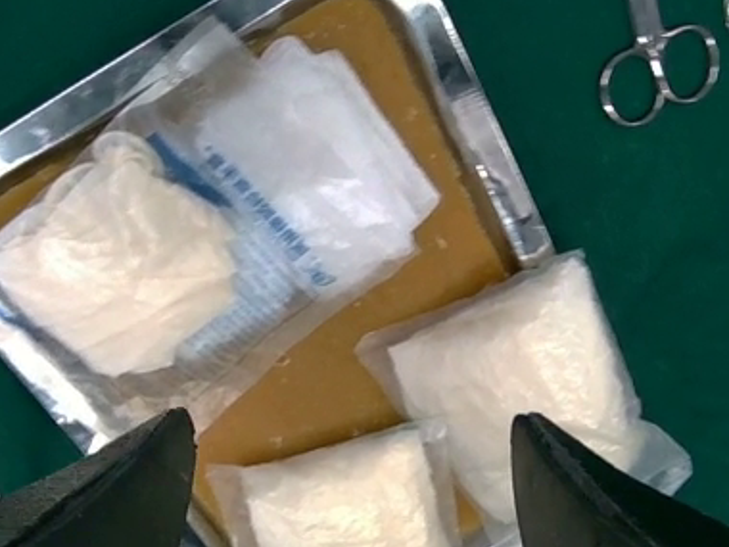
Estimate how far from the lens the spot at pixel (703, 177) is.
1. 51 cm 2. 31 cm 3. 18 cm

2.

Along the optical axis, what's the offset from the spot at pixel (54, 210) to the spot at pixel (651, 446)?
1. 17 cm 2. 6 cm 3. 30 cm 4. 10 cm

2.

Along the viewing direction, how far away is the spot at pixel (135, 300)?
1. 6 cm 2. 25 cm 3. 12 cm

2.

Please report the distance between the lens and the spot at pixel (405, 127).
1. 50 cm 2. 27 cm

2.

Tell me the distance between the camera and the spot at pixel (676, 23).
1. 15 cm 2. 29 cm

2.

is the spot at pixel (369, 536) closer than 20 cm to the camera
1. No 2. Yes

1.

